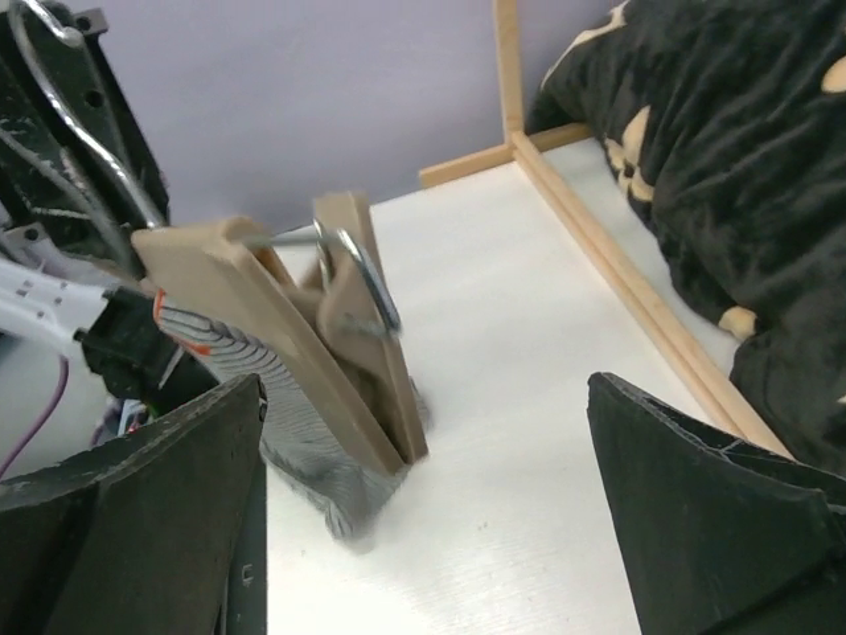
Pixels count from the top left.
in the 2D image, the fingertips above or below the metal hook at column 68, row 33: below
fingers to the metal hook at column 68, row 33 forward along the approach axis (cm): 17
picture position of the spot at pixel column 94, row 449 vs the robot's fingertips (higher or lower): lower
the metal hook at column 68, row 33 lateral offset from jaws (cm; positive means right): -16
